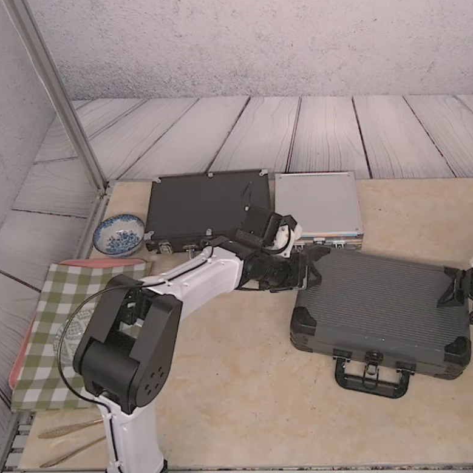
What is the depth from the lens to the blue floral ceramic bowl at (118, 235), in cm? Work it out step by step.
Actual size ≈ 11.4 cm
Opposite edges: (93, 235), (144, 235)
Apparent size = 144 - 93 = 51 px
Focal length ≈ 460 px
Depth = focal length * actual size / apparent size = 460 * 11.4 / 51 = 102.8 cm
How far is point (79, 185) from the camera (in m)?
1.187
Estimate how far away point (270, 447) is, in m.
0.812
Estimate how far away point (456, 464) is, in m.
0.803
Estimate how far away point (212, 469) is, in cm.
80.9
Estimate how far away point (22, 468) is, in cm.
80.1
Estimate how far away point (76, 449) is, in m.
0.803
